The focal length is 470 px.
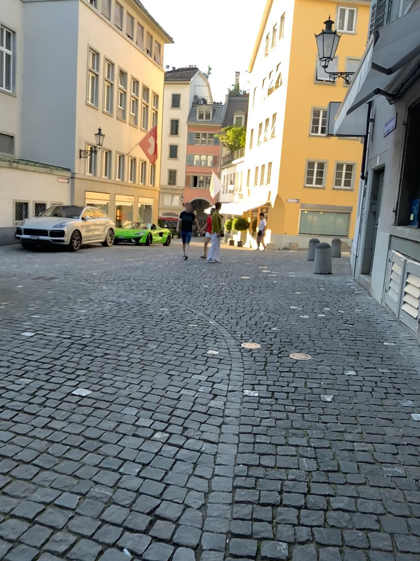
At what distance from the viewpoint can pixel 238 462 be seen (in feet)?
7.83

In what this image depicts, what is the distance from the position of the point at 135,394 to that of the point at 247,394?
77 centimetres

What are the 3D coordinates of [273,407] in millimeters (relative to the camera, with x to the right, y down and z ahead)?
(421, 872, 3062)

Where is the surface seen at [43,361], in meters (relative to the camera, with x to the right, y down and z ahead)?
(-1.27, 0.67, 3.58)

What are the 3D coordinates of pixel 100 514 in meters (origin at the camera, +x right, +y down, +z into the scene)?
(-0.45, 0.99, 1.92)

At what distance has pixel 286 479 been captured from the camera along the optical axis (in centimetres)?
224

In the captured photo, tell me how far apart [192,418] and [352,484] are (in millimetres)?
1017

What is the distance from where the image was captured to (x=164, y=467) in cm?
230

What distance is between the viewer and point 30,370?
11.1 ft

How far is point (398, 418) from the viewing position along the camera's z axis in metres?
2.89

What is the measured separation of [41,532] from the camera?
1786 mm

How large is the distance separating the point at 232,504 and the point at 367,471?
0.74m

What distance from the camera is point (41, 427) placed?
8.44 feet

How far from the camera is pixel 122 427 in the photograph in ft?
8.73

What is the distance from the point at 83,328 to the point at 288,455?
9.02 feet

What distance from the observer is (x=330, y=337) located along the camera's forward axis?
472 cm

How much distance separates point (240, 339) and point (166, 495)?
2.59m
